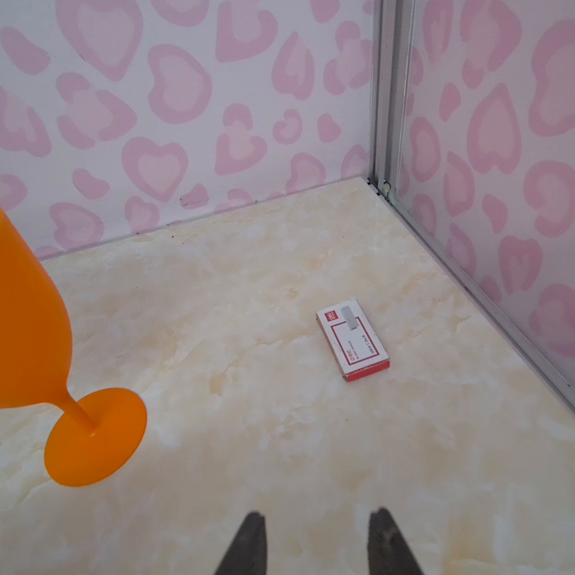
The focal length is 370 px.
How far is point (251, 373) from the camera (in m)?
0.316
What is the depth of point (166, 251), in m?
0.433
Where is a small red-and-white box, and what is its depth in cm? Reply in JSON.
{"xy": [363, 358], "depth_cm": 30.3}
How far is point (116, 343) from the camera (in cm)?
34.7
